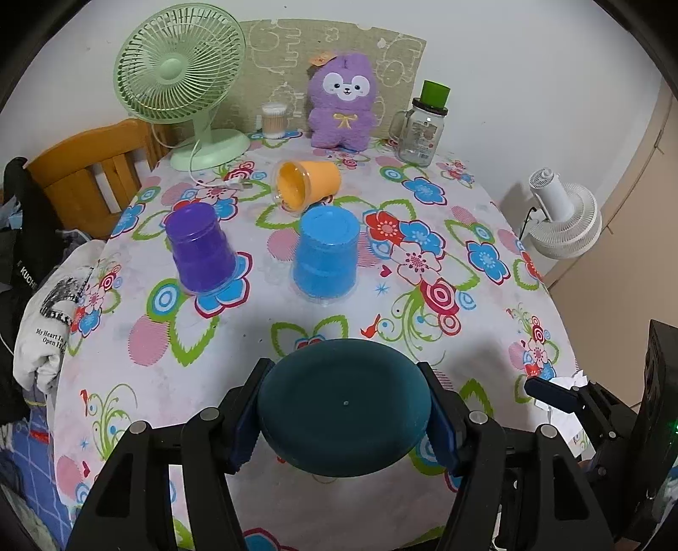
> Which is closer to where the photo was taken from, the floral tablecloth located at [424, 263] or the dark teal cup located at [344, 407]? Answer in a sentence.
Between the floral tablecloth located at [424, 263] and the dark teal cup located at [344, 407], the lens is nearest to the dark teal cup.
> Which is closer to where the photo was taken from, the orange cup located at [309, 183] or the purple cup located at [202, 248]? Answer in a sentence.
Between the orange cup located at [309, 183] and the purple cup located at [202, 248], the lens is nearest to the purple cup.
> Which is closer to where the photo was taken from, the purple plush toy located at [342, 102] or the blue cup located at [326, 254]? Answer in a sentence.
Between the purple plush toy located at [342, 102] and the blue cup located at [326, 254], the lens is nearest to the blue cup.
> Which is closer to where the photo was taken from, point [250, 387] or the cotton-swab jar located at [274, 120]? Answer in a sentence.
Between point [250, 387] and the cotton-swab jar located at [274, 120], the lens is nearest to point [250, 387].
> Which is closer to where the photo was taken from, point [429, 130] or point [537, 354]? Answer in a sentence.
Between point [429, 130] and point [537, 354], the lens is nearest to point [537, 354].
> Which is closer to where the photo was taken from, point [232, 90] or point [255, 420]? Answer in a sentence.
Between point [232, 90] and point [255, 420], the lens is nearest to point [255, 420].
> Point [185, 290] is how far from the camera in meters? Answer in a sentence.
The depth of point [185, 290] is 0.254 m.
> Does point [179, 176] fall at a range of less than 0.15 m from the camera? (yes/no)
No.
